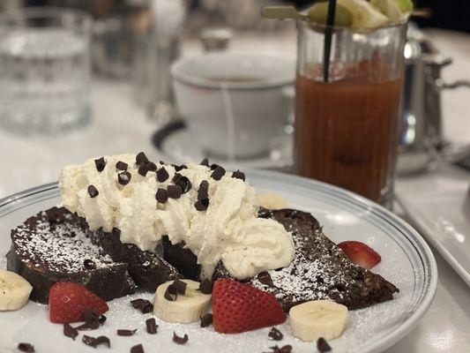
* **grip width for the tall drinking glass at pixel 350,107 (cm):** 6.9
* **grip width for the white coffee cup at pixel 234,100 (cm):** 9.1
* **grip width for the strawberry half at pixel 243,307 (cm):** 2.5
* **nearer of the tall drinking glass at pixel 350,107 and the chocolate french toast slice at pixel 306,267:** chocolate french toast slice
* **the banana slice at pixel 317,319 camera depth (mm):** 614
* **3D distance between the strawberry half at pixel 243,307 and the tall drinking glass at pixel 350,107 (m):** 0.205
